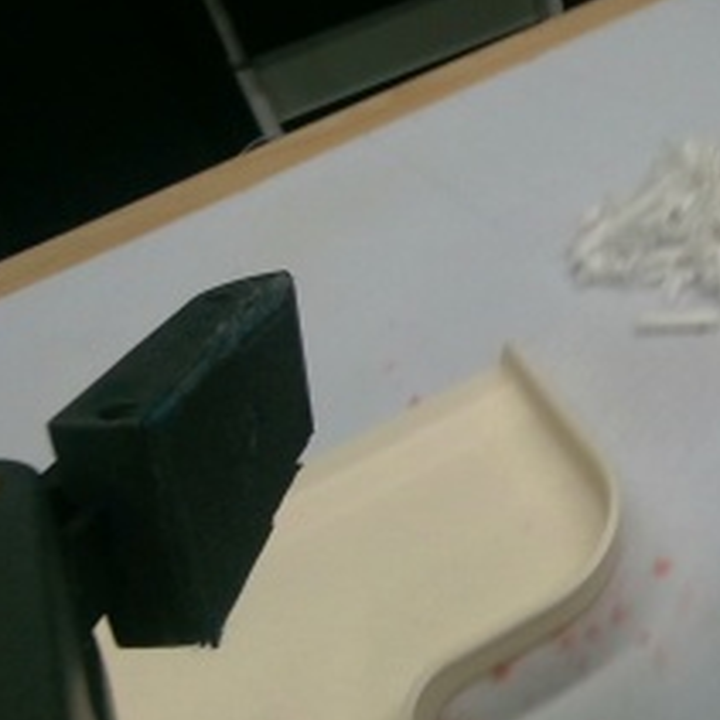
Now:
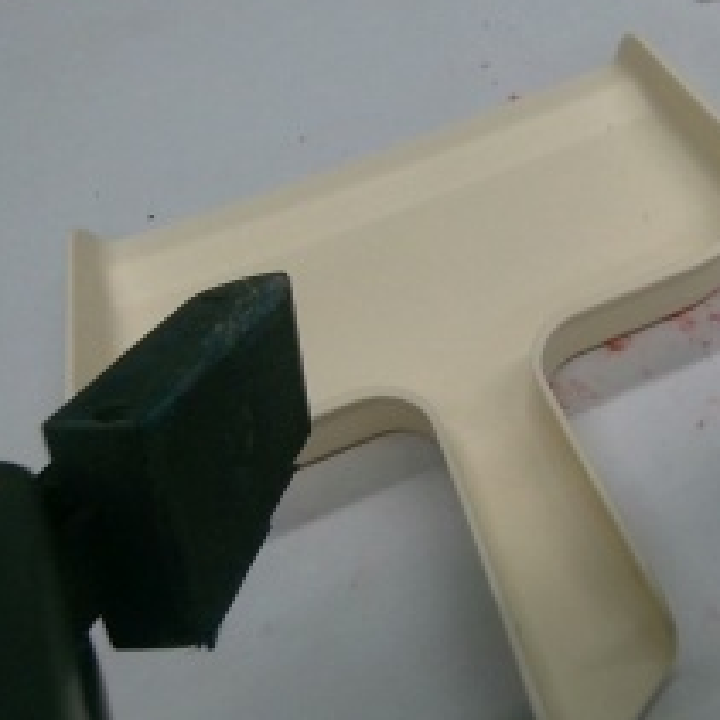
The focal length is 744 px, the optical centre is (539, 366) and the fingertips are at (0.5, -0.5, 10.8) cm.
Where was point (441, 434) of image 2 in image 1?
out of view
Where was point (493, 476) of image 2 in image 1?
out of view
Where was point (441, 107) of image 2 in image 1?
[349, 416]
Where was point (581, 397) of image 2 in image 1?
out of view
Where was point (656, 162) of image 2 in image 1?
[537, 466]
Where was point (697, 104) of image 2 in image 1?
[566, 411]
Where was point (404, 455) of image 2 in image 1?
out of view
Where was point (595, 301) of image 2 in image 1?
[470, 640]
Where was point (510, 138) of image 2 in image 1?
[410, 445]
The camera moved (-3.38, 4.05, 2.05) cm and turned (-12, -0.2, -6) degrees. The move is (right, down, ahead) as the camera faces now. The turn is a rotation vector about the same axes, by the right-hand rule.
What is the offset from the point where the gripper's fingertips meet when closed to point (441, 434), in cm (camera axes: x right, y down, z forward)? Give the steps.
In image 1: out of view, so can't triangulate
Depth ~ 16.3 cm
Right of the camera = (x - centre x) * depth / focal length = (441 - 539) * 16.3 / 744 = -2.1 cm
Down from the camera = (y - centre y) * depth / focal length = (434 - 366) * 16.3 / 744 = 1.5 cm
Offset = (right, down, depth) - fingertips = (-2.1, 1.5, 16.3) - (0.5, -0.5, 10.8) = (-2.6, 2.0, 5.5) cm
Between the fingers? no
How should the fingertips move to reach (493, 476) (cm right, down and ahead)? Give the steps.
In image 1: out of view, so can't triangulate
Depth ~ 16.3 cm
Right of the camera = (x - centre x) * depth / focal length = (493 - 539) * 16.3 / 744 = -1.0 cm
Down from the camera = (y - centre y) * depth / focal length = (476 - 366) * 16.3 / 744 = 2.4 cm
Offset = (right, down, depth) - fingertips = (-1.0, 2.4, 16.3) - (0.5, -0.5, 10.8) = (-1.5, 2.9, 5.5) cm
Between the fingers? no
